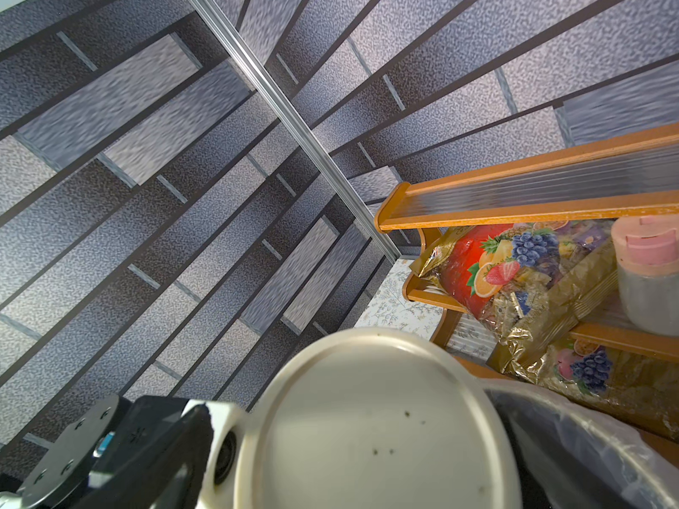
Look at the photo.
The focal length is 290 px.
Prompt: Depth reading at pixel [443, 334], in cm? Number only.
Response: 59.7

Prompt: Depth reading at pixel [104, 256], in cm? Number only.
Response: 60.1

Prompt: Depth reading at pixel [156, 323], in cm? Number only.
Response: 65.3

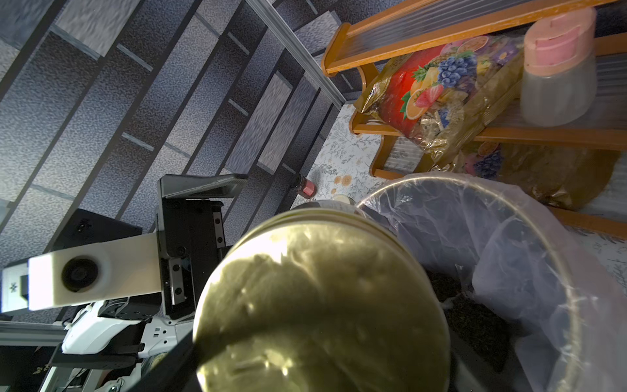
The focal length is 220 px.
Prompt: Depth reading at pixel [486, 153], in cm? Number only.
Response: 41.5

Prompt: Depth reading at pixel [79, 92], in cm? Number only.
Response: 50.0

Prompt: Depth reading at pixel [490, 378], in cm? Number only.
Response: 6.1

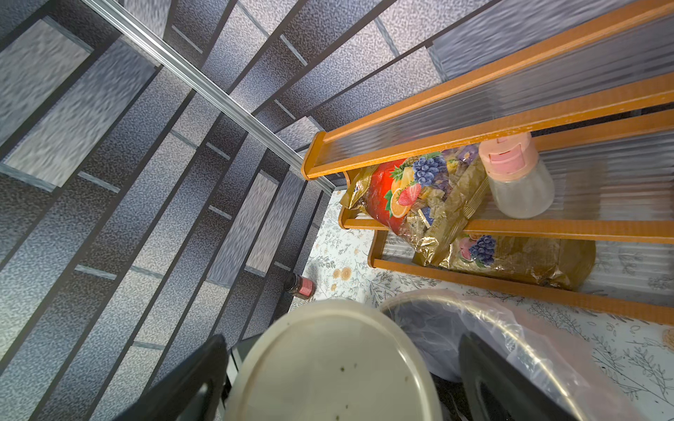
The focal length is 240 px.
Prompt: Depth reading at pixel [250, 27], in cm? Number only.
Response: 49.3

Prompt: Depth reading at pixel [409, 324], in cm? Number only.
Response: 26.4

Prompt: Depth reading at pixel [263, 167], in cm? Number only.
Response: 81.2

